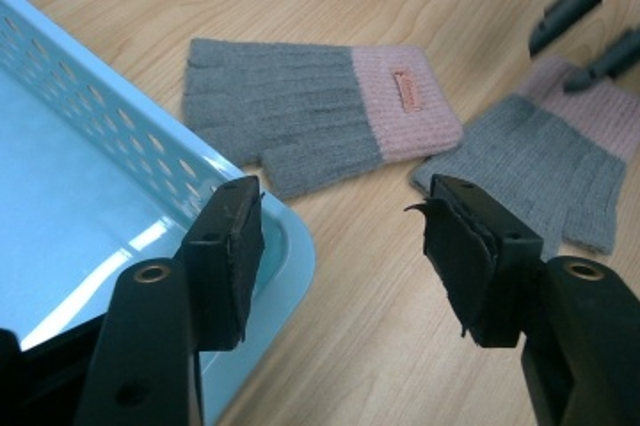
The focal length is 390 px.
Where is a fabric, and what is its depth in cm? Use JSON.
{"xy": [324, 110], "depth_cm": 22.2}
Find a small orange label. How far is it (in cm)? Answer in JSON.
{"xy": [402, 75], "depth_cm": 23.7}
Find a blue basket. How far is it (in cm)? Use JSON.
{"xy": [82, 178], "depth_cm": 19.6}
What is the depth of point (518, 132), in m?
0.25
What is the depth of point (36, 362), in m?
0.06
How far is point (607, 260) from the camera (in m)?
0.23
